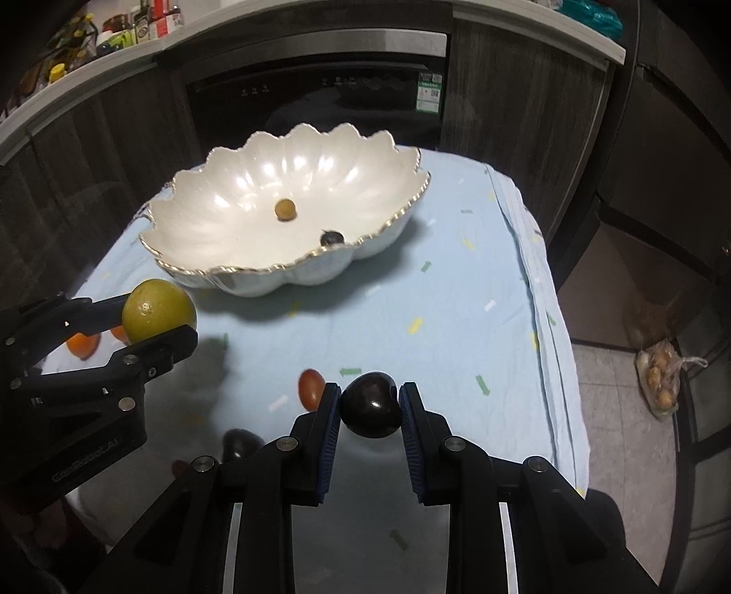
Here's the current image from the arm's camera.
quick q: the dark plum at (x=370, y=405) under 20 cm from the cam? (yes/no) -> Yes
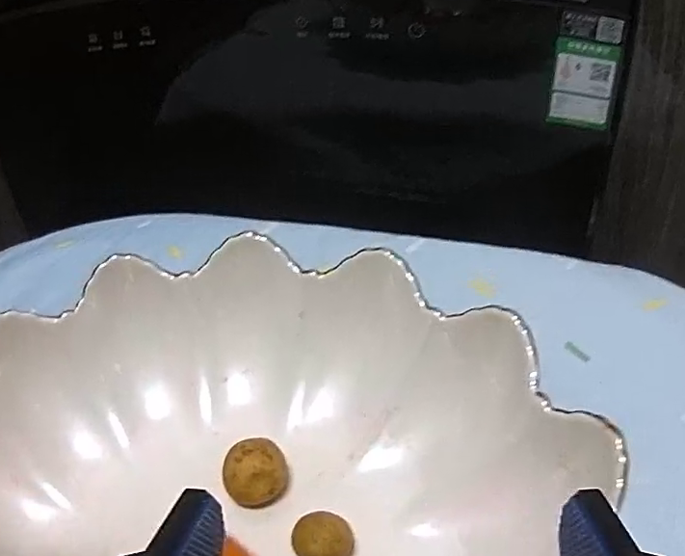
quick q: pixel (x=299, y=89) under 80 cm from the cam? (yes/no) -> Yes
